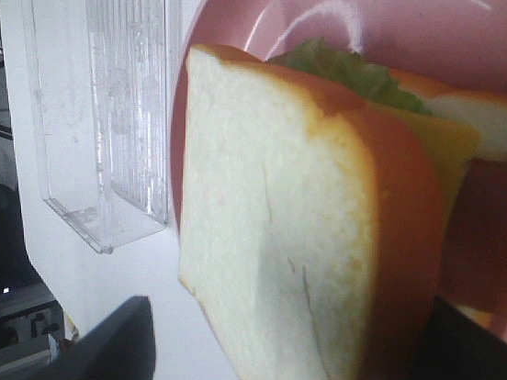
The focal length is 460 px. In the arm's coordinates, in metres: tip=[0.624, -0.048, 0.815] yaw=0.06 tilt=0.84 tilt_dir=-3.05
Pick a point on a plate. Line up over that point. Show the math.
Plate: at (487, 45)
Where the gripper would land: (271, 319)
Offset right in the image ~ 0.010 m
Offset up in the image ~ 0.067 m
Image right, in the arm's axes = (cos(yaw), sin(yaw)) = (cos(0.06), sin(0.06)) = (0.998, 0.060)
Image up, in the arm's axes = (-sin(yaw), cos(yaw)) = (-0.060, 0.998)
Move = offset right * image right + offset up * image up = 0.010 * (0.998, 0.060) + 0.067 * (-0.060, 0.998) = (0.006, 0.067) m
Target = tip + move = (0.624, -0.048) + (0.006, 0.067) = (0.630, 0.019) m
Length of the move = sqrt(0.006**2 + 0.067**2) = 0.067 m
Lined up before the move (within 0.02 m)? 0.067 >= 0.02, so no
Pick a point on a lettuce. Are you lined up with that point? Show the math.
Lettuce: at (370, 80)
Where the gripper would land: (271, 319)
Offset right in the image ~ -0.017 m (measured in the arm's xy plane; from this camera angle, the point appears right of the landing spot)
Offset up in the image ~ 0.055 m
Image right, in the arm's axes = (cos(yaw), sin(yaw)) = (cos(0.06), sin(0.06)) = (0.998, 0.060)
Image up, in the arm's axes = (-sin(yaw), cos(yaw)) = (-0.060, 0.998)
Move = offset right * image right + offset up * image up = -0.017 * (0.998, 0.060) + 0.055 * (-0.060, 0.998) = (-0.020, 0.054) m
Target = tip + move = (0.624, -0.048) + (-0.020, 0.054) = (0.604, 0.006) m
Length of the move = sqrt((-0.020)**2 + 0.054**2) = 0.058 m
Lined up (within 0.02 m)? 0.058 >= 0.02, so no
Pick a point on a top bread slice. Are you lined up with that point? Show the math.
Top bread slice: at (311, 222)
Where the gripper would land: (271, 319)
Offset right in the image ~ 0.011 m
Offset up in the image ~ 0.031 m
Image right, in the arm's axes = (cos(yaw), sin(yaw)) = (cos(0.06), sin(0.06)) = (0.998, 0.060)
Image up, in the arm's axes = (-sin(yaw), cos(yaw)) = (-0.060, 0.998)
Move = offset right * image right + offset up * image up = 0.011 * (0.998, 0.060) + 0.031 * (-0.060, 0.998) = (0.009, 0.032) m
Target = tip + move = (0.624, -0.048) + (0.009, 0.032) = (0.633, -0.016) m
Length of the move = sqrt(0.009**2 + 0.032**2) = 0.033 m
Lined up (within 0.02 m)? 0.033 >= 0.02, so no
